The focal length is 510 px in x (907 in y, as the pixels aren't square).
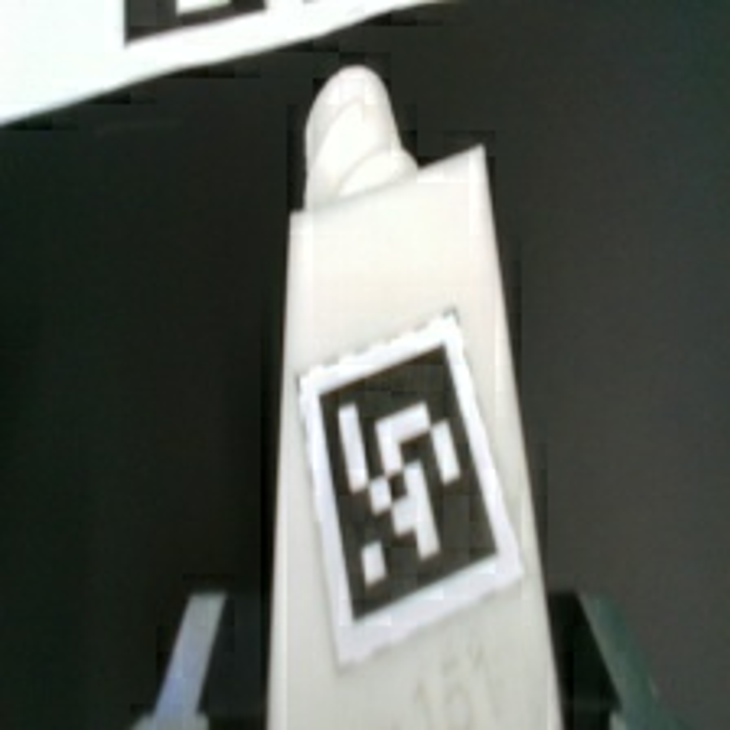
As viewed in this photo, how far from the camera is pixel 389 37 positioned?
0.175 meters

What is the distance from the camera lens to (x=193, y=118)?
16.0 centimetres

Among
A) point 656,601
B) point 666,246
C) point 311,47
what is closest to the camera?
point 656,601

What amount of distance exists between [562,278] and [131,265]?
119 mm

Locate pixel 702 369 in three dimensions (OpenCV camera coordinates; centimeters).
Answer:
(8.7, 0.2, 13.6)

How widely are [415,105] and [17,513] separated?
125 mm

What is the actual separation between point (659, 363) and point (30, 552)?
0.156 m

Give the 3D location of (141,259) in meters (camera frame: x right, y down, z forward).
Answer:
(-0.063, -0.015, 0.142)

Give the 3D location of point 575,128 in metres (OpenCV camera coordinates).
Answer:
(0.065, -0.041, 0.164)

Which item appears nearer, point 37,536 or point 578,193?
point 37,536

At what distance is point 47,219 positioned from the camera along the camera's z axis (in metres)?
0.145

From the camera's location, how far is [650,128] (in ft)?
0.541

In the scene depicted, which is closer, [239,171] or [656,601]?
[656,601]

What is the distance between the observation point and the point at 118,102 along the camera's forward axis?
0.528 feet

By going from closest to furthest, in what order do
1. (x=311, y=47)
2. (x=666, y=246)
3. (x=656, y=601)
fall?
(x=656, y=601) < (x=666, y=246) < (x=311, y=47)

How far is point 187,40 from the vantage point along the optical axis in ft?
0.561

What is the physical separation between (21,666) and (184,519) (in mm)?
36

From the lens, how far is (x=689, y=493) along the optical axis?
12.5 centimetres

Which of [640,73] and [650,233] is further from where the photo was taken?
[640,73]

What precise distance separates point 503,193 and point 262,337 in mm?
75

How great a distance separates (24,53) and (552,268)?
0.170m

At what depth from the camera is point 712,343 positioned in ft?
0.455

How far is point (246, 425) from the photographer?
127 mm
